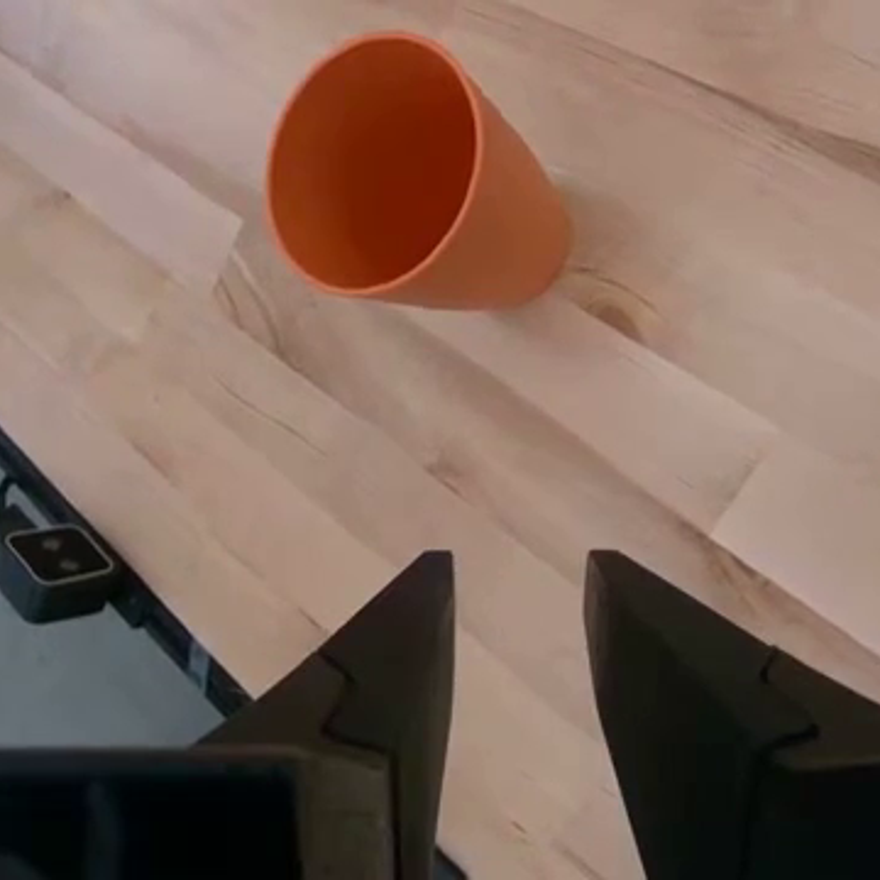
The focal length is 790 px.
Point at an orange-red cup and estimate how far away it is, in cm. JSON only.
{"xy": [416, 211], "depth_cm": 31.2}
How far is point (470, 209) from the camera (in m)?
0.221
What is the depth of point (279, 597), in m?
0.384
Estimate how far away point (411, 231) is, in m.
0.314
